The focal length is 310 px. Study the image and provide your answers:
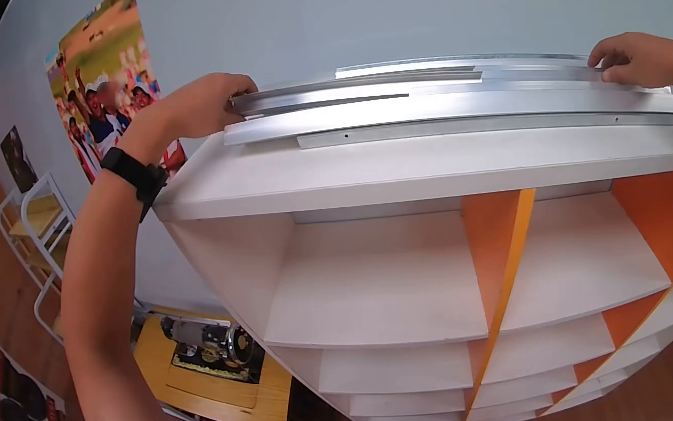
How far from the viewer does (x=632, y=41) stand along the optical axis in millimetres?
183

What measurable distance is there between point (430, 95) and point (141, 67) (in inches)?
24.08

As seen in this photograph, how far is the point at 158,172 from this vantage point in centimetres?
29.1

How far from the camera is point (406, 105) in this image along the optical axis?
299 millimetres

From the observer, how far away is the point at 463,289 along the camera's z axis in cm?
54.2

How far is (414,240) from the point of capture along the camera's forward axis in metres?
0.633

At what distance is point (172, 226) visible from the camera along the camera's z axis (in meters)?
0.354

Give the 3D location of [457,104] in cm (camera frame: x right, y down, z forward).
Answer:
(12.0, -10.7, 28.6)

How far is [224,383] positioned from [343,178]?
39.65 inches

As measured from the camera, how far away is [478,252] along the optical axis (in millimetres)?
533

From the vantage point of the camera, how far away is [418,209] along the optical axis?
26.04 inches

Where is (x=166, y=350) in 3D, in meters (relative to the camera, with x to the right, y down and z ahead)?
(-0.734, 0.572, 1.065)

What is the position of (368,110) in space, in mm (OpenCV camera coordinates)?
(31, -102, 309)

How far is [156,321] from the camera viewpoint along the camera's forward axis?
1.185 metres
